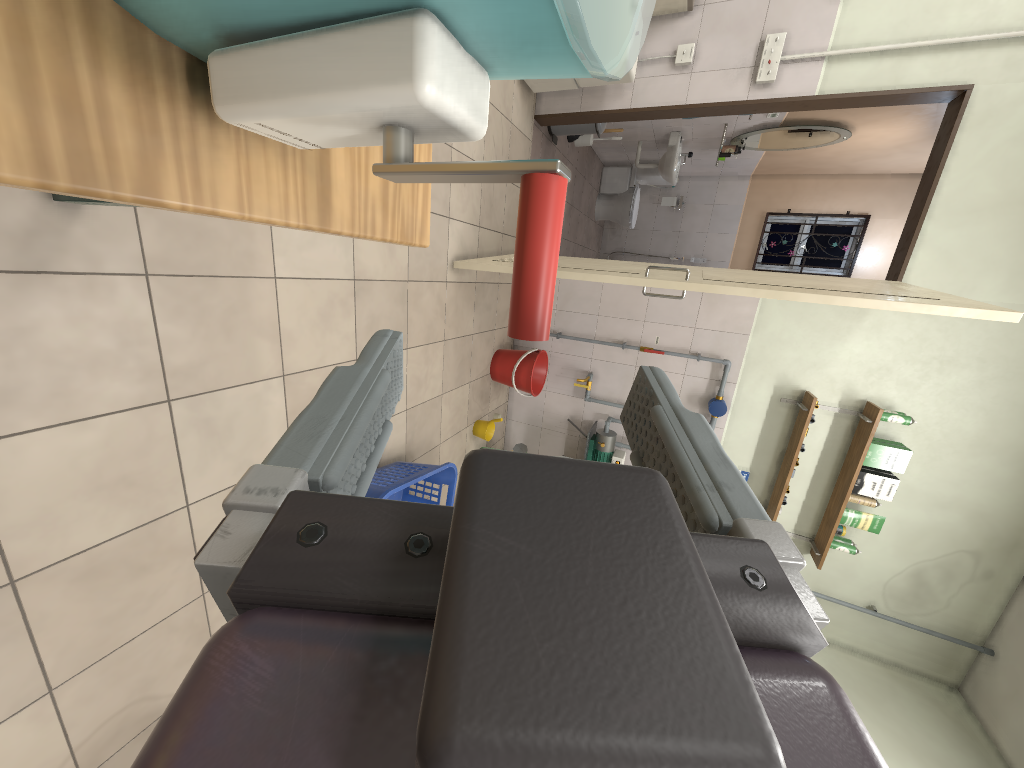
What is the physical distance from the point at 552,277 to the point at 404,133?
109mm

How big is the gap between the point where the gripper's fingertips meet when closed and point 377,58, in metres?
0.15

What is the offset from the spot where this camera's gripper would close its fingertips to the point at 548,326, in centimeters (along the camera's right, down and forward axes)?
(1.5, -2.6, 3.1)

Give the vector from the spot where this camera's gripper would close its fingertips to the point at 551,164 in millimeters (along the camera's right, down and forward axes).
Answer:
(14, -92, 5)

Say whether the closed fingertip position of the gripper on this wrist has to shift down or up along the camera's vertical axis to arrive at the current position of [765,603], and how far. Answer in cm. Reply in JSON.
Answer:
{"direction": "down", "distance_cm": 4.1}

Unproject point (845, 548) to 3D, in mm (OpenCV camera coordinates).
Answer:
(1889, 932, 2146)

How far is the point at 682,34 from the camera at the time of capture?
80.30 inches

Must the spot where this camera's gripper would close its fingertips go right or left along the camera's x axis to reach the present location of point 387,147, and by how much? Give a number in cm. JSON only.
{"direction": "left", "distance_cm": 6.7}

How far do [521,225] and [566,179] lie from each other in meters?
0.03

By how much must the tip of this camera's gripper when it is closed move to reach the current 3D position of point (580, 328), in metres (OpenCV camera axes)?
(0.472, -0.382, 2.467)

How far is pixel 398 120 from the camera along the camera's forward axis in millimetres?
187

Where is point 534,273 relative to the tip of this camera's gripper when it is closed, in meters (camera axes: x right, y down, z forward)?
(0.008, -0.049, 0.019)

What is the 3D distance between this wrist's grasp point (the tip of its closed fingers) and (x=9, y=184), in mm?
266

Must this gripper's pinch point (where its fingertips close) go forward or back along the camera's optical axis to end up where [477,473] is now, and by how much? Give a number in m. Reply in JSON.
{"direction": "back", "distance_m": 0.107}

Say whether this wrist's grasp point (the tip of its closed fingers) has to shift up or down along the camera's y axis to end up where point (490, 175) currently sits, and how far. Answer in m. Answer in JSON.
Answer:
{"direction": "up", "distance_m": 0.095}

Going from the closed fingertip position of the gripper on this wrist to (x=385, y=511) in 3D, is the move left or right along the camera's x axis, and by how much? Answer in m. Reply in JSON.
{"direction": "left", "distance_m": 0.026}

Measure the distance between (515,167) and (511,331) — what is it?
2.89 inches

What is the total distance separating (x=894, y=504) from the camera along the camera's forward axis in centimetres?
213.5

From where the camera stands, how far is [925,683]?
2227 mm

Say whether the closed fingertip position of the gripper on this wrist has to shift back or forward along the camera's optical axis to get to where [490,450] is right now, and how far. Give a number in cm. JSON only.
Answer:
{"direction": "back", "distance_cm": 10.2}
